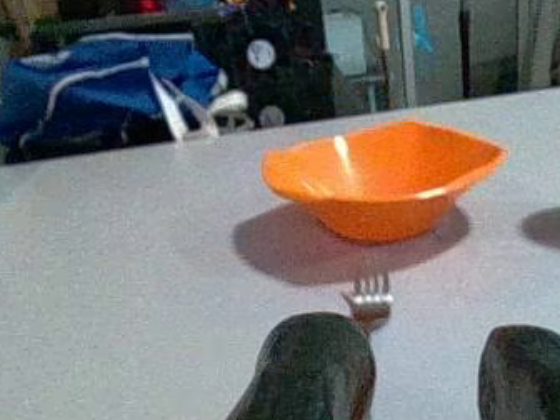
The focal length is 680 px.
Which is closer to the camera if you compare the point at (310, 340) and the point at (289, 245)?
The point at (310, 340)
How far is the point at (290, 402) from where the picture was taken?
About 7.0 cm
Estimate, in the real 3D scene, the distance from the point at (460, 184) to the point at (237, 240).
About 18.2 cm
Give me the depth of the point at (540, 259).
About 44.1 cm
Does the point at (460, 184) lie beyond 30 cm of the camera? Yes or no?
Yes
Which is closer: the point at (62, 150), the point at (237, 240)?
The point at (237, 240)
